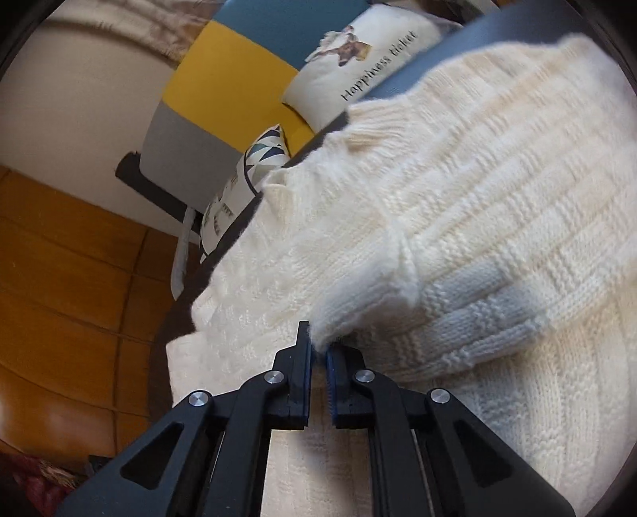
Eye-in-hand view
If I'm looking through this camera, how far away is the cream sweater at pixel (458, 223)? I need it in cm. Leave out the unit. 9.3
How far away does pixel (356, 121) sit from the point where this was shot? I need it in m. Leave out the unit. 0.168
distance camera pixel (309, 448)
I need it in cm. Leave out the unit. 11.6
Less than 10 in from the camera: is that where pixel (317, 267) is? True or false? true
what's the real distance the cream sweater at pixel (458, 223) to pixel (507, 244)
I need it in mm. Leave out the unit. 25
